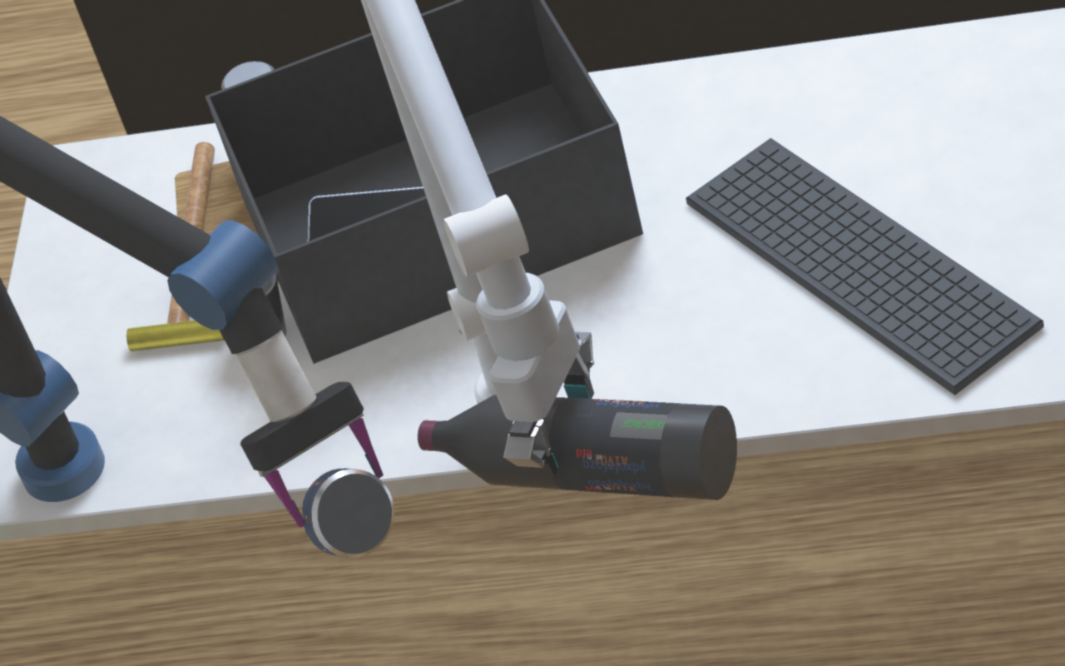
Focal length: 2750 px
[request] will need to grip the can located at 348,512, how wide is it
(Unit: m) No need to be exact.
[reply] Roughly 0.1 meters.
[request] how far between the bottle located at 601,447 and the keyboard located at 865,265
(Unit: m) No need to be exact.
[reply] ~0.6 meters
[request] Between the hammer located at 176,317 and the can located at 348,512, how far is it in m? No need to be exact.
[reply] Roughly 0.6 meters.
